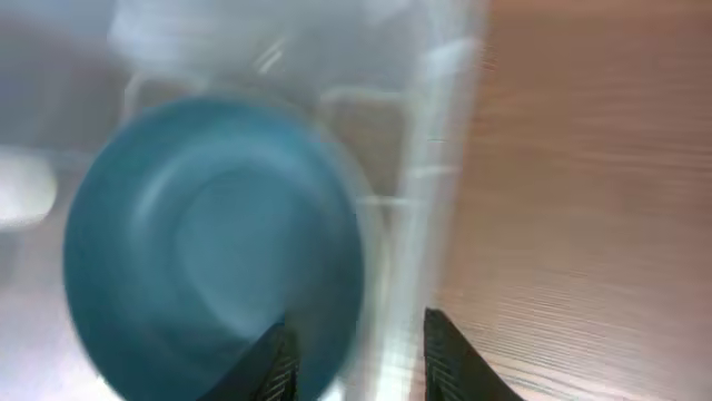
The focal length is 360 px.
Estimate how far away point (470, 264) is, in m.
0.250
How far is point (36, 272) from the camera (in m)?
0.328
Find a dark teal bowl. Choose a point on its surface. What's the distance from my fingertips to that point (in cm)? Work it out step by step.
Where the fingertips would meet: at (352, 332), depth ~ 9.5 cm
Dark teal bowl: at (214, 244), depth ~ 26.0 cm
Forward = object depth - fingertip depth = 26.0 - 9.5 = 16.5 cm
Right of the fingertips ~ -10.0 cm
Down from the fingertips ~ -0.2 cm
Total distance = sqrt(forward**2 + right**2 + down**2) = sqrt(16.5**2 + (-10.0)**2 + (-0.2)**2) = 19.3 cm
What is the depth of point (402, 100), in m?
0.257
